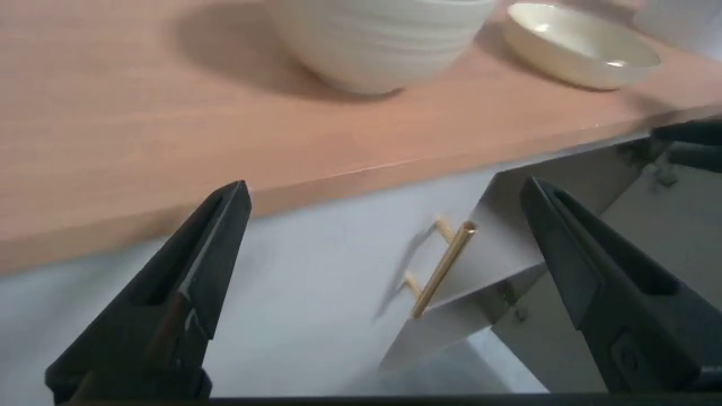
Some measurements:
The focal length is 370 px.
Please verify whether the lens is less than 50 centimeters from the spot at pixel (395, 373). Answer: no
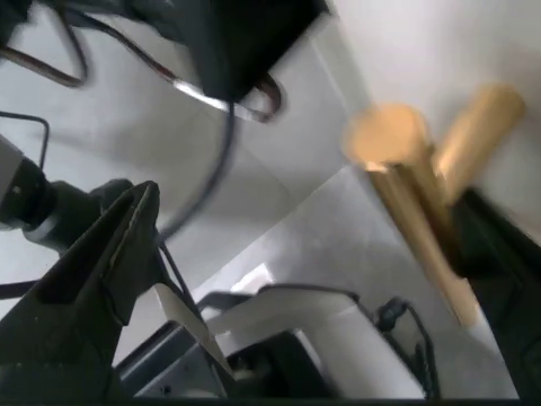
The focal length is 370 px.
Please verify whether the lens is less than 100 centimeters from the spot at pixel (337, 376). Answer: yes
